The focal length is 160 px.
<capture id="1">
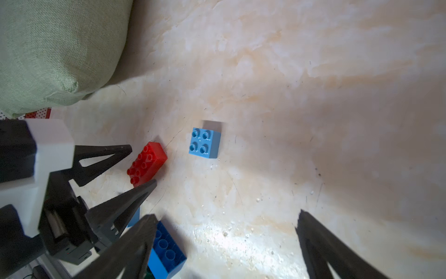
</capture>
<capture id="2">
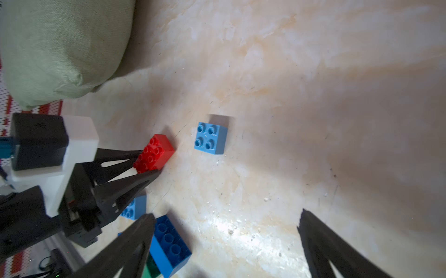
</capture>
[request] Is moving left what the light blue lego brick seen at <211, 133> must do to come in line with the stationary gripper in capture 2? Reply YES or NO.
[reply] NO.
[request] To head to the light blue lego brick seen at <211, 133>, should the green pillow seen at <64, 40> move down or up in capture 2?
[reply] Down.
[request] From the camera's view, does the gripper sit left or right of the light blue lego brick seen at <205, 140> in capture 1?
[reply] Right.
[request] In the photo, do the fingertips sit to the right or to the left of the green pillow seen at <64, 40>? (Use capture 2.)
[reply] Right.
